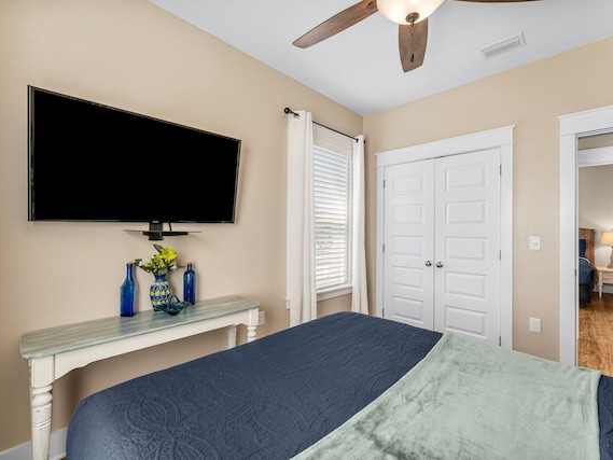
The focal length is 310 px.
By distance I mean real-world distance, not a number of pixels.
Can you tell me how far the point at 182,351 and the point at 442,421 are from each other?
190 centimetres

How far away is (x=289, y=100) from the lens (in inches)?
116

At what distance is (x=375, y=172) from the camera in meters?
3.70

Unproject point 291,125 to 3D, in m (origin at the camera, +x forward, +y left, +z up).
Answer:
(2.89, 0.13, 0.98)

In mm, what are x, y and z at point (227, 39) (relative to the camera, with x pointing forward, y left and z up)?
(2440, 609, 1492)

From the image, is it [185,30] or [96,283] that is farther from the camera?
[185,30]

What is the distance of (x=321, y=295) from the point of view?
3.24 m

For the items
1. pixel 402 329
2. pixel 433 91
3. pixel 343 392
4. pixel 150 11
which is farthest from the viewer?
pixel 433 91

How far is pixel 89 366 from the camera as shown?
1881 millimetres

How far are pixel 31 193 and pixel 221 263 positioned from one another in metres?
1.19

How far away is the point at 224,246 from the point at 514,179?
2.58 meters

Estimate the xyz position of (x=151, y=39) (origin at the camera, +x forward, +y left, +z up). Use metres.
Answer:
(2.09, 1.02, 1.26)

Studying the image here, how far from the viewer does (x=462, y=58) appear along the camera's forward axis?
8.39 feet

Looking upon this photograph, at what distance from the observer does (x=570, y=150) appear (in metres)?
2.40

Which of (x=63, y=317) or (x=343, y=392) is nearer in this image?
(x=343, y=392)

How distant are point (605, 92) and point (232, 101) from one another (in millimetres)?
2907

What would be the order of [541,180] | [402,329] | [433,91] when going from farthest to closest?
[433,91], [541,180], [402,329]

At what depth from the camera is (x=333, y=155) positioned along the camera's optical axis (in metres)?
3.36

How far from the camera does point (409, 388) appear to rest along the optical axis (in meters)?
1.10

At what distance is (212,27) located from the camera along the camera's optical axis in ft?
7.58

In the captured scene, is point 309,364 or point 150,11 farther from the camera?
point 150,11

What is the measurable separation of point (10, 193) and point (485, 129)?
3.50 m

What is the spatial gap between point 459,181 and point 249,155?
2046mm
